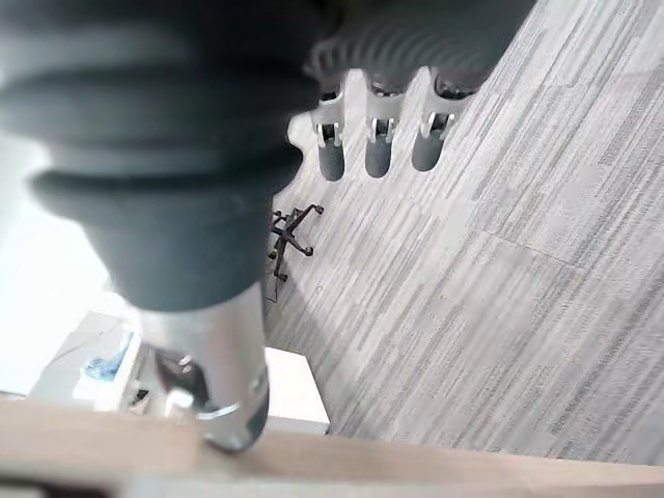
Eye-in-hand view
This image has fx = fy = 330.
From where the picture was taken, pixel (190, 398) is about 7.8 cm away.
In this image, the depth of pixel (379, 264) is roughly 115.8 cm.
The image puts pixel (513, 24) at a depth of 7.0 cm.
Pixel (295, 157) has a depth from the camera of 6.5 cm.
The range offset of pixel (499, 409) beyond pixel (202, 285) is 67.5 cm.
From the lens, pixel (204, 129) is about 5.0 cm away.
distance from pixel (513, 24) to pixel (379, 264) is roughly 110.4 cm
